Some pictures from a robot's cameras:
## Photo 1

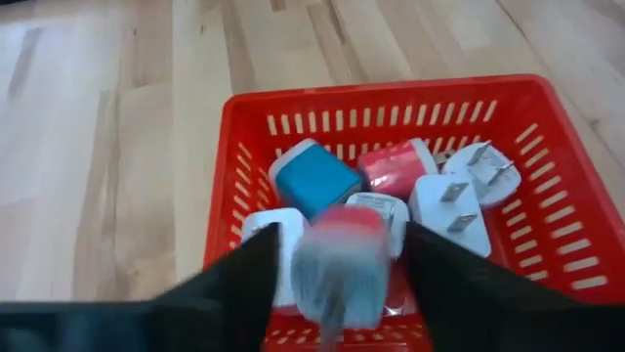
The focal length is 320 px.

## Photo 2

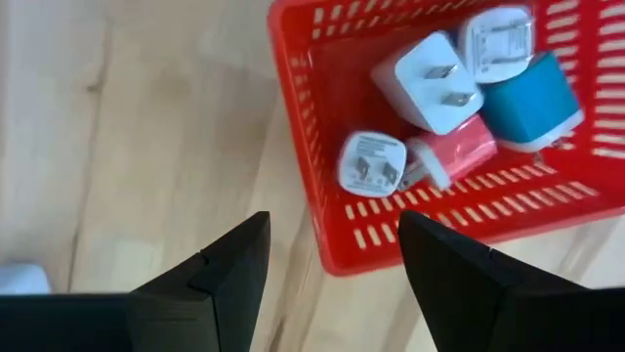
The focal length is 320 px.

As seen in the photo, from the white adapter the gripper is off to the left.
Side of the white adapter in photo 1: right.
